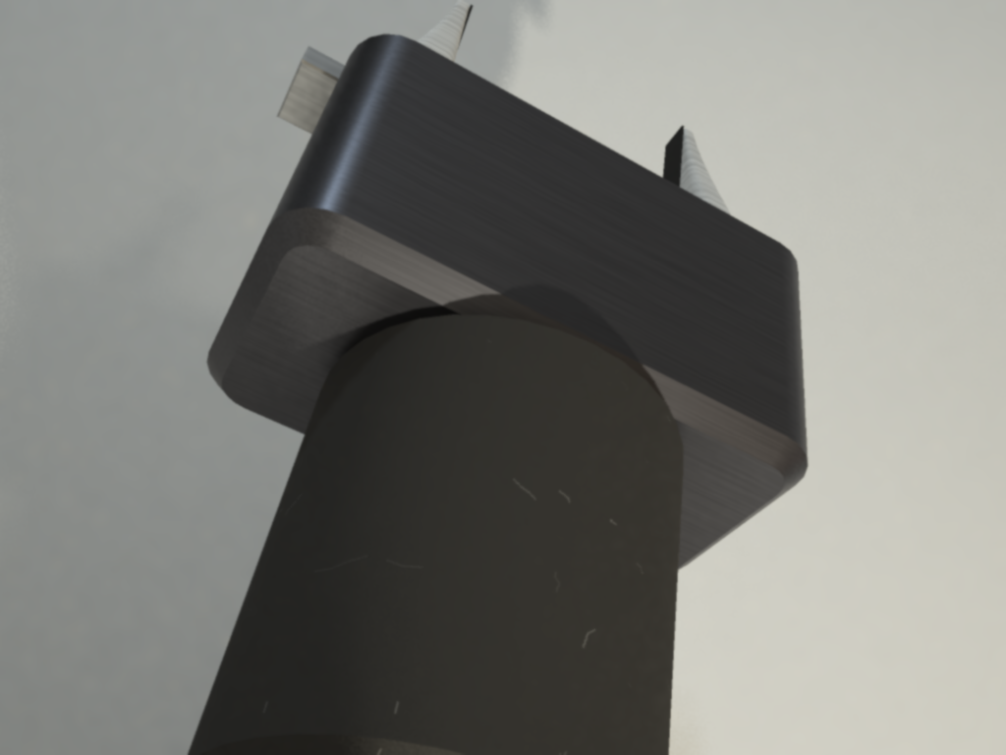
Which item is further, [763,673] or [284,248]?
[763,673]

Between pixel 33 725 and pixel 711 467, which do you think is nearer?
pixel 711 467

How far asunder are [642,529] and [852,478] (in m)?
0.227

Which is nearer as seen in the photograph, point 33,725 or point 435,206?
point 435,206

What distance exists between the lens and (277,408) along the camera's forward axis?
7.70 inches

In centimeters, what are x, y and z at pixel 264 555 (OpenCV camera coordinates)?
(-3.5, 2.6, 15.5)

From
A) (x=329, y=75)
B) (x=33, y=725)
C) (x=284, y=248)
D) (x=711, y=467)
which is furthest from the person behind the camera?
(x=33, y=725)

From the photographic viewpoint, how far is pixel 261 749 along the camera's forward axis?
0.408ft

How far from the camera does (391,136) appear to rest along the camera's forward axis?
18.1 cm

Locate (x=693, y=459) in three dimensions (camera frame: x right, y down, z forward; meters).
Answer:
(0.034, 0.014, 0.188)

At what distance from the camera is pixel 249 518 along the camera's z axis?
352mm

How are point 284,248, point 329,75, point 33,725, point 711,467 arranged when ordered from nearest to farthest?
point 284,248, point 711,467, point 329,75, point 33,725

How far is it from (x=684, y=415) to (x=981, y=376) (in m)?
0.250

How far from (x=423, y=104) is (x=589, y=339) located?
0.174 feet

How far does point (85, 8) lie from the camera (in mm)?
559

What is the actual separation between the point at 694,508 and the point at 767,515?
0.528 ft

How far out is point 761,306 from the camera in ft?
0.672

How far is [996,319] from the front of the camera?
0.405 m

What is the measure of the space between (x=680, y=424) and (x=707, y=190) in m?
0.087

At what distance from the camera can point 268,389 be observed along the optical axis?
192 mm

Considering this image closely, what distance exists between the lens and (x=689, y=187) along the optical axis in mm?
254

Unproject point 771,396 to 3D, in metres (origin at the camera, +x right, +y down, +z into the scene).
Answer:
(0.048, 0.003, 0.190)

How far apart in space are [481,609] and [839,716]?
21.2cm
